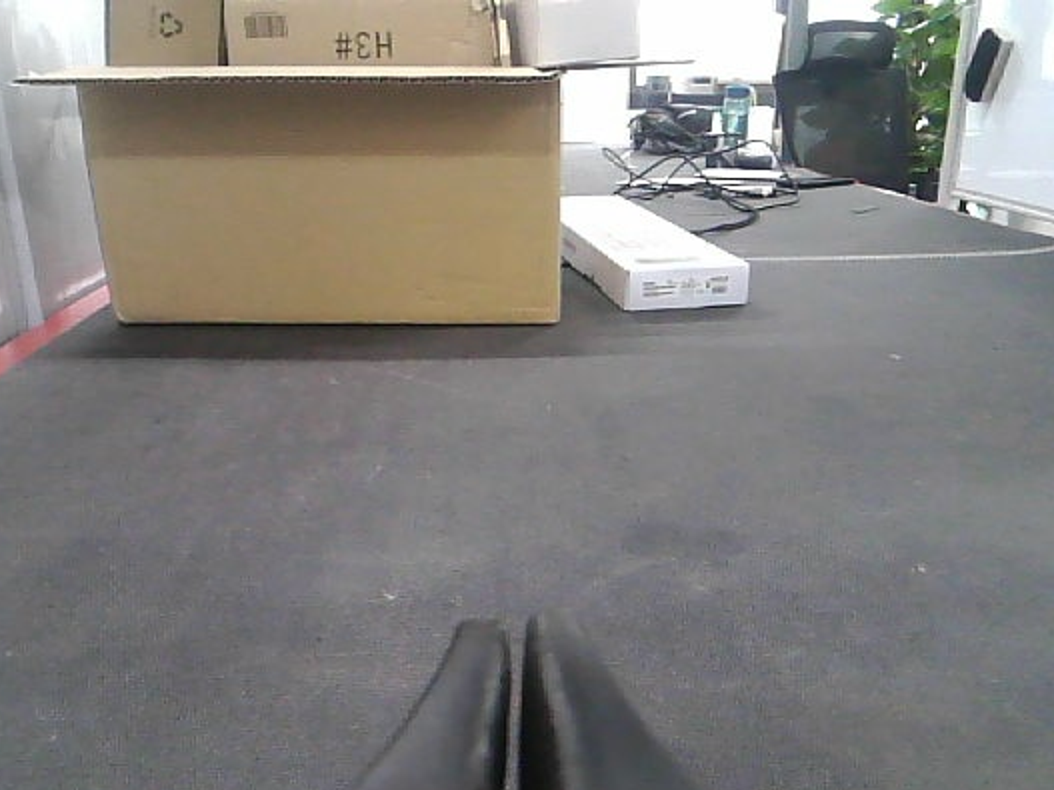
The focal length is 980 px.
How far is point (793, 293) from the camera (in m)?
1.134
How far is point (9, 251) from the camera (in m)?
1.028
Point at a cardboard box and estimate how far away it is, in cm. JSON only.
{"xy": [293, 195], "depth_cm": 94.5}
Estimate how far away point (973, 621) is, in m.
0.472
